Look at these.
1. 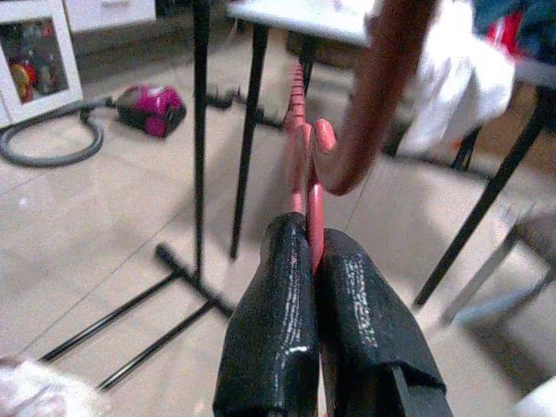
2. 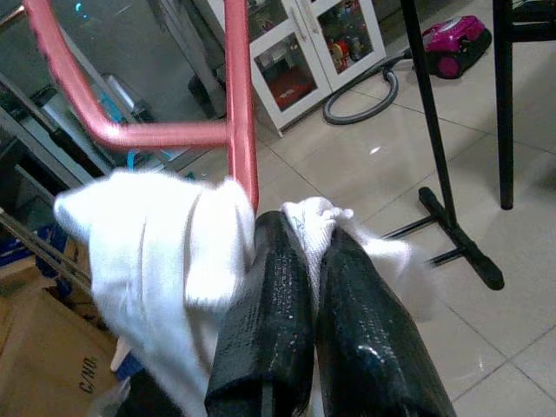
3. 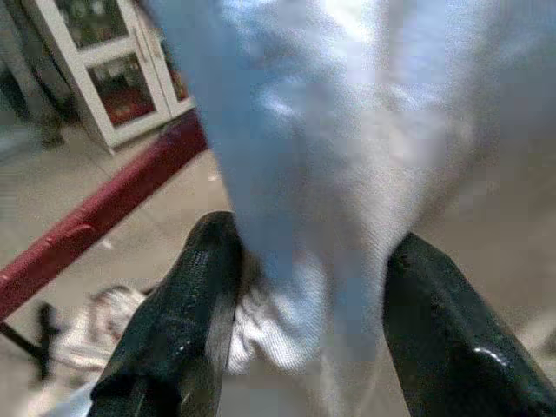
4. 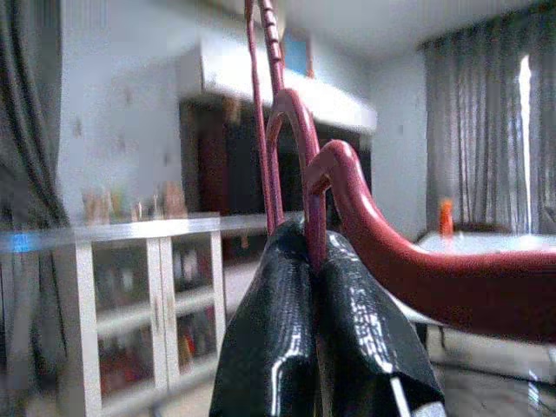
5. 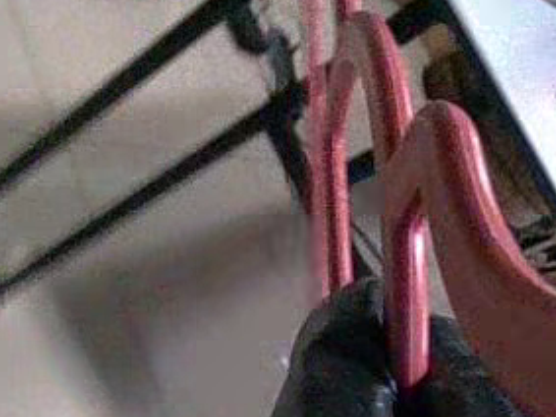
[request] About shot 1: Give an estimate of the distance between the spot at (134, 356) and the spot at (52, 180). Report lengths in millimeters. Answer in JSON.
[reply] {"answer_mm": 741}
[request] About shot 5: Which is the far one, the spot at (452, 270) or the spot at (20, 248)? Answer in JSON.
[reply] {"answer": "spot at (20, 248)"}
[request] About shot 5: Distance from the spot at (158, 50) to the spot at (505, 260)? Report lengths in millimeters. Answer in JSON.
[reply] {"answer_mm": 658}
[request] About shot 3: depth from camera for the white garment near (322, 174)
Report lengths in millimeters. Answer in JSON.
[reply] {"answer_mm": 66}
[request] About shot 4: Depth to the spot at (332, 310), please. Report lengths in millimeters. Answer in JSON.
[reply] {"answer_mm": 64}
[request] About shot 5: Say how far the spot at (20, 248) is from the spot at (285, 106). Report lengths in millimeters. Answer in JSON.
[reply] {"answer_mm": 462}
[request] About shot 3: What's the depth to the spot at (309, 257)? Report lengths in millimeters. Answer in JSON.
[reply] {"answer_mm": 75}
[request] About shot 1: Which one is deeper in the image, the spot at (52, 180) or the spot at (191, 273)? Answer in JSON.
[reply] {"answer": "spot at (52, 180)"}
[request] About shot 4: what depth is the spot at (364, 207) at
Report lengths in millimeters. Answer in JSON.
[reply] {"answer_mm": 63}
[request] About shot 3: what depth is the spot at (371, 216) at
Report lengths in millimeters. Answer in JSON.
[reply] {"answer_mm": 71}
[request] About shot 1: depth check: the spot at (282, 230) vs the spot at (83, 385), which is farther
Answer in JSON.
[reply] {"answer": "spot at (83, 385)"}
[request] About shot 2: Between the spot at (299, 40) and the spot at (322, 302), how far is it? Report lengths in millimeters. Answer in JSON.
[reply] {"answer_mm": 1677}
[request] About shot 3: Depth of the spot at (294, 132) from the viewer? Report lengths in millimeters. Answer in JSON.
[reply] {"answer_mm": 63}
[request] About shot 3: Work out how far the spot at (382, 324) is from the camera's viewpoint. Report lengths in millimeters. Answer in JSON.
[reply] {"answer_mm": 80}
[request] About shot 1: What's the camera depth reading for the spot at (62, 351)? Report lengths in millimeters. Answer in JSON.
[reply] {"answer_mm": 759}
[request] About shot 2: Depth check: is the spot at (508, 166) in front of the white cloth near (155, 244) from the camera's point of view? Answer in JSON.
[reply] {"answer": false}
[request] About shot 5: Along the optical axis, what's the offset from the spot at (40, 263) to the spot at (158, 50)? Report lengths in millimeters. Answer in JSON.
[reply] {"answer_mm": -256}
